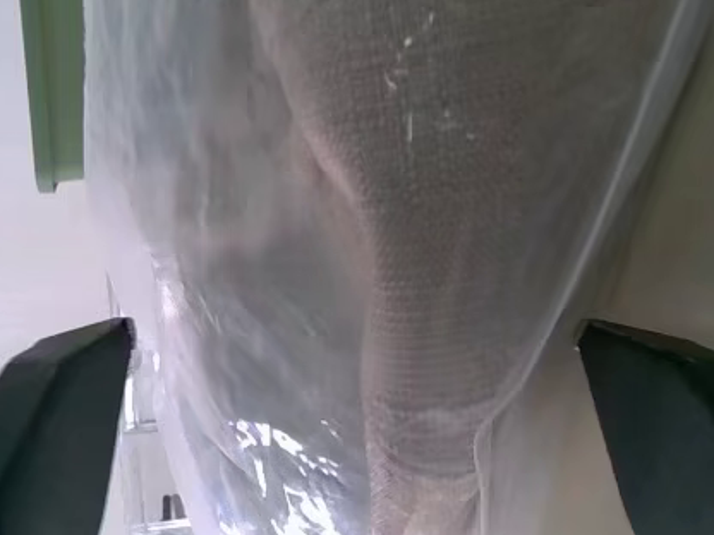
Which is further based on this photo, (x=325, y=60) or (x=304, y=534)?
(x=304, y=534)

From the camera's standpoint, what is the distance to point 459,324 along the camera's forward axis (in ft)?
0.284

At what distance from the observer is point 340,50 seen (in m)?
0.077

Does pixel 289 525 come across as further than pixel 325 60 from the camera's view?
Yes

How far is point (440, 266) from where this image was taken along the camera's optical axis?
8.3cm

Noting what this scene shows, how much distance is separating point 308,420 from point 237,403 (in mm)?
21

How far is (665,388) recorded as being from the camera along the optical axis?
83 millimetres

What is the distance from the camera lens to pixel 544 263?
3.38 inches

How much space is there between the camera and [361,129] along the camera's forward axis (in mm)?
78

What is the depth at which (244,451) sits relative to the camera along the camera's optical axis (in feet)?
0.438

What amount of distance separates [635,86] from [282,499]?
9.4cm

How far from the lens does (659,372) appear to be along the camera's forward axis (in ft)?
0.274

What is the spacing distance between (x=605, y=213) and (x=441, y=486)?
0.047 metres

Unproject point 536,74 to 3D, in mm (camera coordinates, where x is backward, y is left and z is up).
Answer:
(-77, -19, 21)

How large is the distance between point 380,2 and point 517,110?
0.019 metres

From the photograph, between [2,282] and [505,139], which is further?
[2,282]

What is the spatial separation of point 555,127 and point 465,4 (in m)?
0.017

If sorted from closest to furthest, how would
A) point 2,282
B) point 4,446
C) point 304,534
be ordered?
1. point 4,446
2. point 304,534
3. point 2,282

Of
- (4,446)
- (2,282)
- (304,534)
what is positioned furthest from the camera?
(2,282)

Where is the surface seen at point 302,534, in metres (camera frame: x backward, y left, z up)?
(-0.129, 0.011, -0.052)

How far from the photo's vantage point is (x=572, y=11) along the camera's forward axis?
0.246ft

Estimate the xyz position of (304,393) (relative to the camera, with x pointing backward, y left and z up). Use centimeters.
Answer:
(-11.6, 0.9, -2.2)
